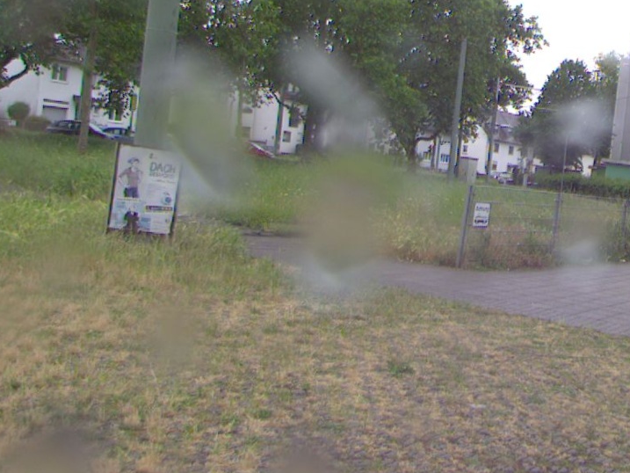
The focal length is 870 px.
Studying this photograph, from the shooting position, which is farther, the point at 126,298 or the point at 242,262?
the point at 242,262

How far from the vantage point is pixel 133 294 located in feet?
26.3

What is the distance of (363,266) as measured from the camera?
1126 cm

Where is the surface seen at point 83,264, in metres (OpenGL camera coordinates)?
(-2.05, -0.24, -8.79)

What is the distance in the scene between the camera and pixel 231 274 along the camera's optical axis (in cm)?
904

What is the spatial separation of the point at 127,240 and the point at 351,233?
5.13 metres

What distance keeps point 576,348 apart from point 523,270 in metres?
5.28

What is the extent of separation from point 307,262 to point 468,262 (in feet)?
7.46

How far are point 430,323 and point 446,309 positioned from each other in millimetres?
730

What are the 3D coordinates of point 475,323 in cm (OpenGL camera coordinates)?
(148, -78, -798)

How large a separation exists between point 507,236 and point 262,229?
412 cm

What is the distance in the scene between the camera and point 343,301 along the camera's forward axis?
8.47 m

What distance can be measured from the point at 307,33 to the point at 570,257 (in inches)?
1250

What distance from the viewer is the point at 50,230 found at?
31.2 feet

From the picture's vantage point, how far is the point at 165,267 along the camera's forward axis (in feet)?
28.8

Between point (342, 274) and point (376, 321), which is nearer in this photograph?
point (376, 321)

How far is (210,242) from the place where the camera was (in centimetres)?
1016

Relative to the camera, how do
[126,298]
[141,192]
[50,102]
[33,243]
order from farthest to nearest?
[50,102] → [141,192] → [33,243] → [126,298]

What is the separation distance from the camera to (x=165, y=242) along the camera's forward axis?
9865mm

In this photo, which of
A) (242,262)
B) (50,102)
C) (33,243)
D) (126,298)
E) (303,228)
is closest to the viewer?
(126,298)

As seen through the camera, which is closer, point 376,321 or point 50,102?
point 376,321

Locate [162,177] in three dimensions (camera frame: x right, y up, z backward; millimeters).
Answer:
(-1544, 616, -9805)

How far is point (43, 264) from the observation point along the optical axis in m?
8.69
